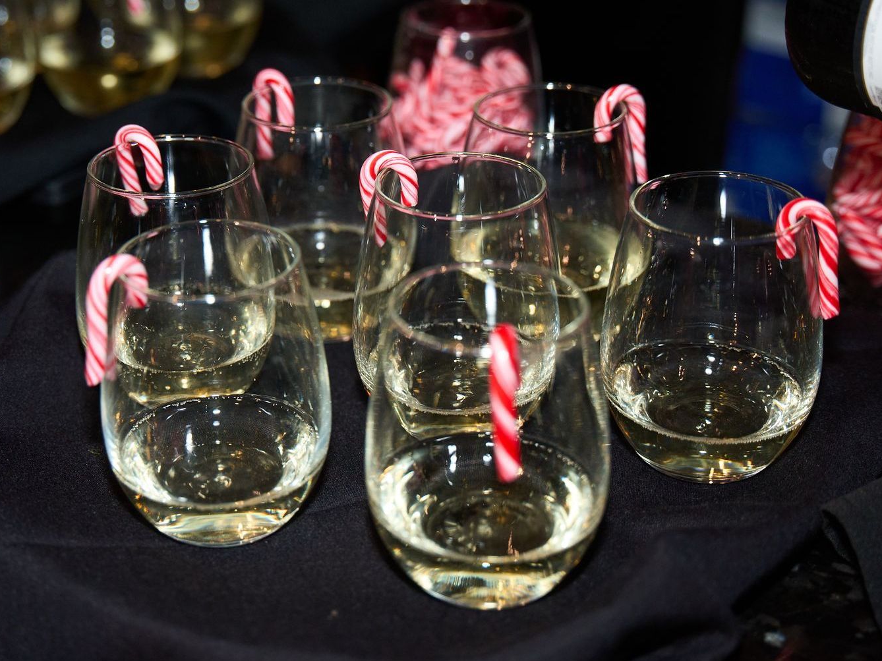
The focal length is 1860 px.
The estimated width of the candy cane hooked on glass rim near <824, 250> is 1 inch.
Measured along its longest side, the glass rim near <497, 265> is about 3 inches.
The true width of the stemless wine glass near <459, 441> is 4 inches.
Along its longest axis, the stemless wine glass near <459, 441> measures 5 inches.
